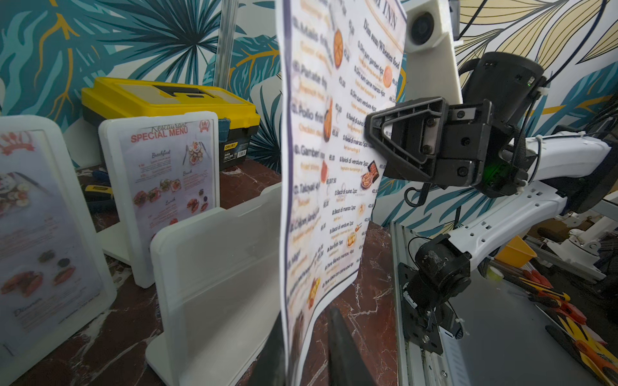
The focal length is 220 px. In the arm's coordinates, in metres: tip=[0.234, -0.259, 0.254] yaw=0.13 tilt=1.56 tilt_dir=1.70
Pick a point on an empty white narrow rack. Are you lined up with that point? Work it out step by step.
Empty white narrow rack: at (216, 260)
Where the gripper would land if lowered vertically: (307, 317)
Offset right in the picture: about -0.059 m
Offset up in the picture: about 0.075 m
Picture right, in the arm's axes = (cos(yaw), sin(yaw)) = (cos(0.13), sin(0.13)) = (0.992, 0.130)
Picture up, in the arm's axes = (-sin(yaw), cos(yaw)) = (-0.130, 0.992)
Move = offset right * picture right + offset up * picture up = -0.059 * (0.992, 0.130) + 0.075 * (-0.130, 0.992) = (-0.068, 0.067) m
Target = tip + move = (0.234, -0.259) + (-0.068, 0.067) = (0.166, -0.192) m
Distance to move = sqrt((-0.068)^2 + 0.067^2) = 0.095 m
Lined up (within 0.02 m)? 0.095 >= 0.02, so no
